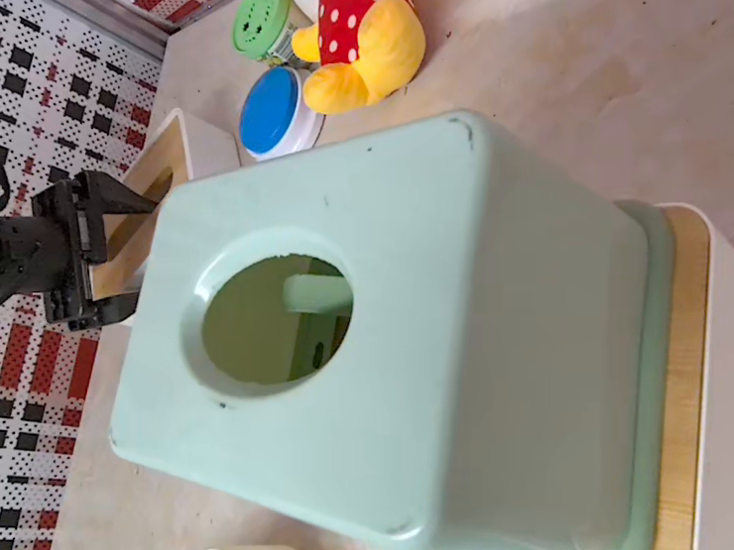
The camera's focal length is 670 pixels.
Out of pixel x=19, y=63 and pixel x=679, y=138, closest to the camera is pixel x=679, y=138.
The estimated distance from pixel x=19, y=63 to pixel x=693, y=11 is 72.7 cm.
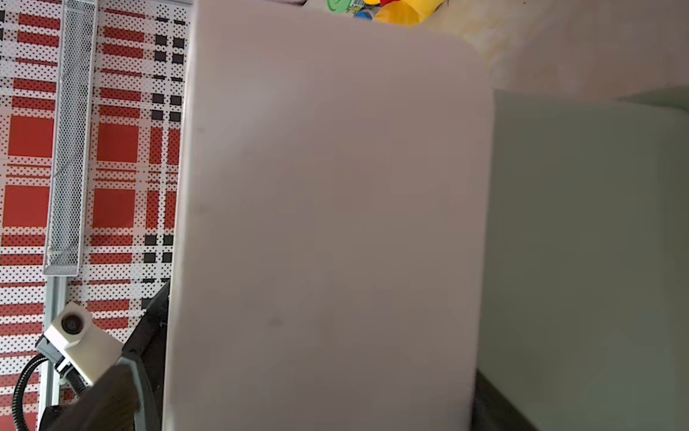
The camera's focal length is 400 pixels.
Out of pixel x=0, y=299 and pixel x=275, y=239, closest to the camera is pixel x=275, y=239.
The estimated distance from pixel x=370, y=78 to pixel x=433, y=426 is 6.5 cm.
